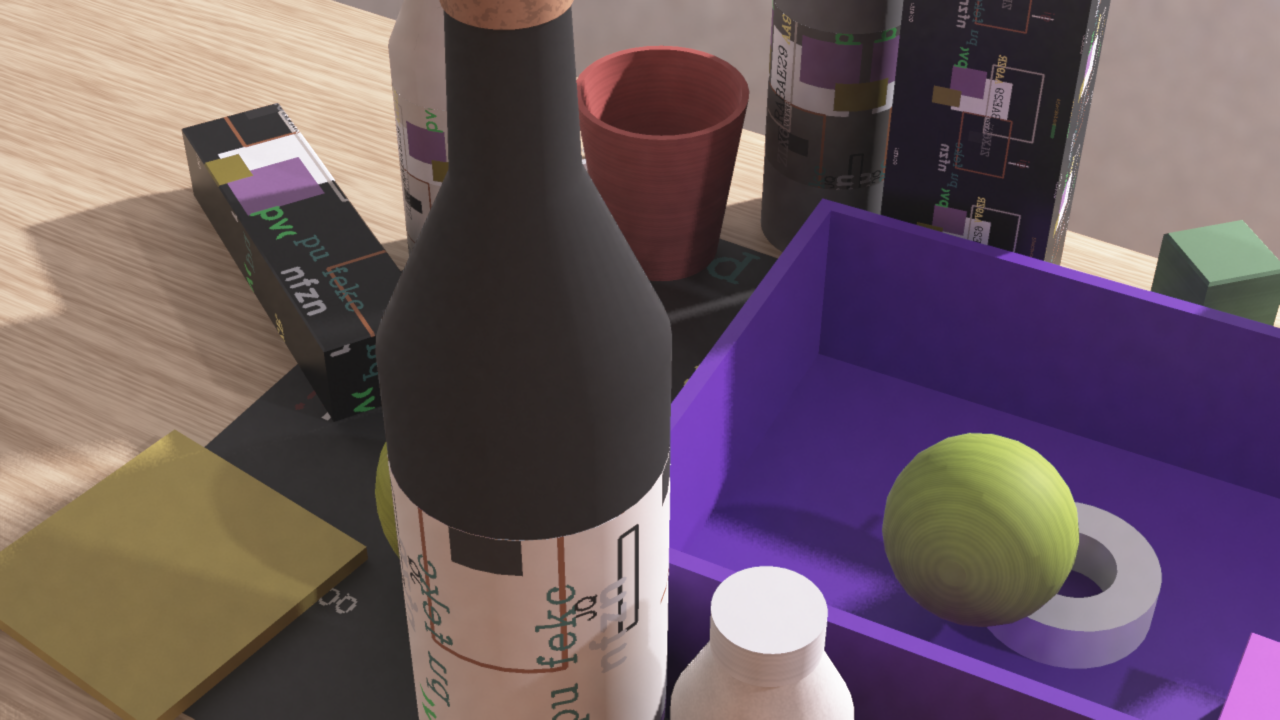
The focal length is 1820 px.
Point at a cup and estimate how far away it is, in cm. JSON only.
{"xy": [663, 172], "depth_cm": 74.1}
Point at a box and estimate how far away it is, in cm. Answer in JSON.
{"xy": [297, 248], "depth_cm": 74.3}
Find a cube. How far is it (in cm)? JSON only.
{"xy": [1220, 271], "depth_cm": 73.5}
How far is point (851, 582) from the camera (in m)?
0.650
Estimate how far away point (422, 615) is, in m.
0.502
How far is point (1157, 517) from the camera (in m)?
0.675
